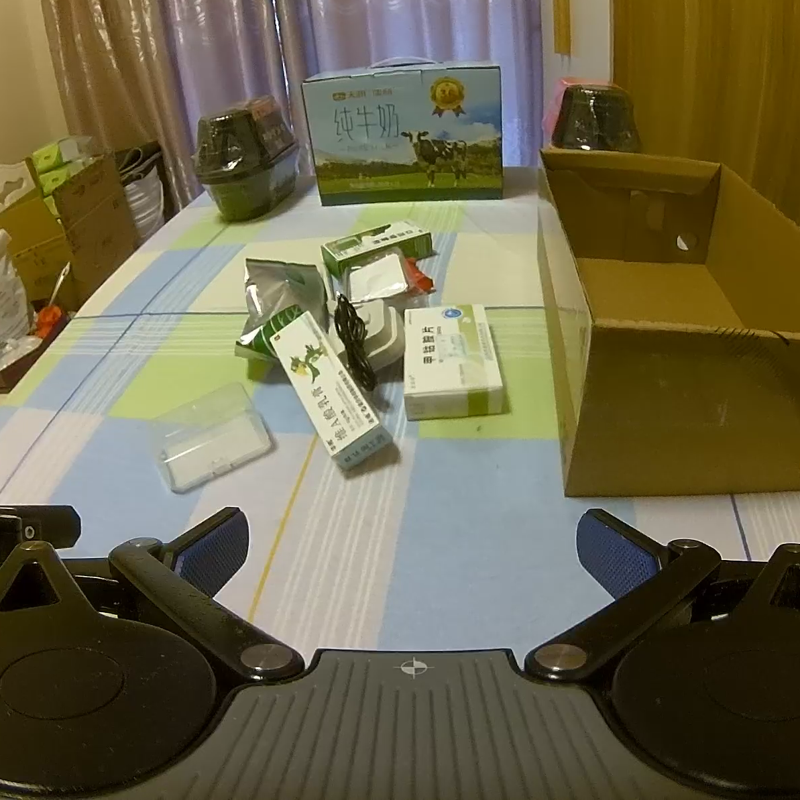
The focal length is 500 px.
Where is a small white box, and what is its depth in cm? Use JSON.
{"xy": [449, 356], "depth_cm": 38.6}
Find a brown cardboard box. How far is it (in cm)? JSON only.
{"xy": [717, 359], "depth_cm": 21.8}
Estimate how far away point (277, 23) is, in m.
1.243
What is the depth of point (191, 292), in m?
0.564
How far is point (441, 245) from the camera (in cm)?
58.5
